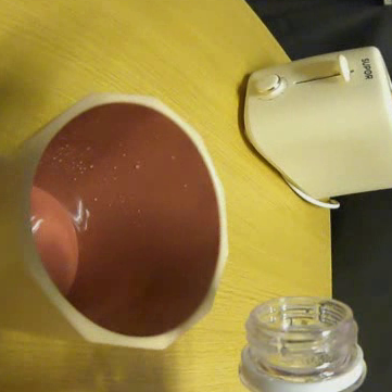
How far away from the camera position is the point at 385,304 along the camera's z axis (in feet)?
1.650

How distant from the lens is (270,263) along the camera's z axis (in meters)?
0.388

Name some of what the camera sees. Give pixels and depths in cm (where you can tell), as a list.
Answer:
- cup [100, 222]
- toaster [329, 125]: 32.8 cm

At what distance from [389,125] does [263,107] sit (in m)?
0.129

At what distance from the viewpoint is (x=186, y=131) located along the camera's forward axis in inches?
4.49

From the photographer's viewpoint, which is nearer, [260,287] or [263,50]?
[260,287]

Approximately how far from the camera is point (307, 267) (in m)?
0.482

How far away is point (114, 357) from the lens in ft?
0.598

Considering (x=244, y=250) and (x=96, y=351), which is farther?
(x=244, y=250)

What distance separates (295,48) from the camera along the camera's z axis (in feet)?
2.989

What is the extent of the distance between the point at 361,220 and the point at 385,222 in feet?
0.146

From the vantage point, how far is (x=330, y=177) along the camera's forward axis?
0.427 m

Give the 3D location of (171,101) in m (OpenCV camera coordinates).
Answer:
(-0.026, -0.097, 0.312)

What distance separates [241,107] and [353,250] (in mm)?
357

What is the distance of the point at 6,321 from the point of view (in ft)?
0.457

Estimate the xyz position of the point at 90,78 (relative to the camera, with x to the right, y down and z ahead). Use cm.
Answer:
(-8.0, -9.8, 23.3)

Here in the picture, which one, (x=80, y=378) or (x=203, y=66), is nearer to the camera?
(x=80, y=378)

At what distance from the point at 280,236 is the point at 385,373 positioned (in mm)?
343
